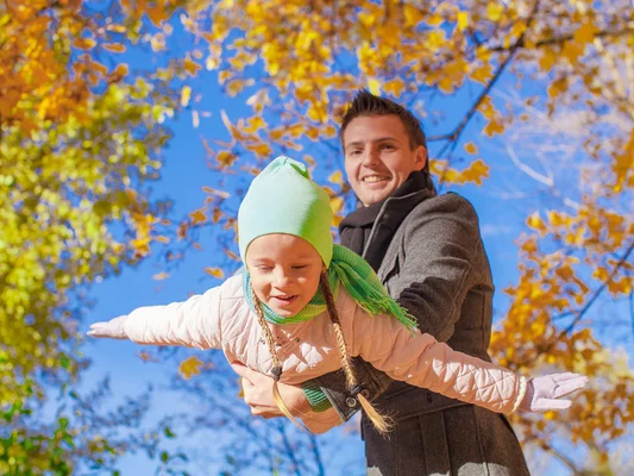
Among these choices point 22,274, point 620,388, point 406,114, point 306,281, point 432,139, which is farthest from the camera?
point 22,274

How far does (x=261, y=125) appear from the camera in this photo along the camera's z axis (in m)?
4.14

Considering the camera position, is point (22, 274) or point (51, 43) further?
point (22, 274)

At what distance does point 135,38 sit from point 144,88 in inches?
106

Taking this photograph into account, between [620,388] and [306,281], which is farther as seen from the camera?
[620,388]

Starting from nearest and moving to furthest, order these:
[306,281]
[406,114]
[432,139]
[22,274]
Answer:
[306,281] < [406,114] < [432,139] < [22,274]

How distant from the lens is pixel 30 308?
7816 mm

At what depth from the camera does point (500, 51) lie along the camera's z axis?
419cm

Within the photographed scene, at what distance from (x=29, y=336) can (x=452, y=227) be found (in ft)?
23.4

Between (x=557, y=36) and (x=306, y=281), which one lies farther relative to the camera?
(x=557, y=36)

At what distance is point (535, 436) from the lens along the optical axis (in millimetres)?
5421

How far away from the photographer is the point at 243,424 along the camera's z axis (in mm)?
7048

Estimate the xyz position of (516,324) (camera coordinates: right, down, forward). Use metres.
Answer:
(1.32, 0.57, 4.78)

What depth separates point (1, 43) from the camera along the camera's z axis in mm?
4519

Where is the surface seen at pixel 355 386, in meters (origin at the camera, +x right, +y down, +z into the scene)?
(0.08, 0.29, 1.43)

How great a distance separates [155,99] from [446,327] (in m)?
5.92

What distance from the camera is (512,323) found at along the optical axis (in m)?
4.82

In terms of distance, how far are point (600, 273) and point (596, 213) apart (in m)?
0.75

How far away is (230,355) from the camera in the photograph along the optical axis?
155 centimetres

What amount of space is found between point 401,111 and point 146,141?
6074 millimetres

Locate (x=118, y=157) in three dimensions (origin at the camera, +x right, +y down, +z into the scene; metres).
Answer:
(-2.08, -0.84, 7.58)

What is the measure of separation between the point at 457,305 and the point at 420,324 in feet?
0.49

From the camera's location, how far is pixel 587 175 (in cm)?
860
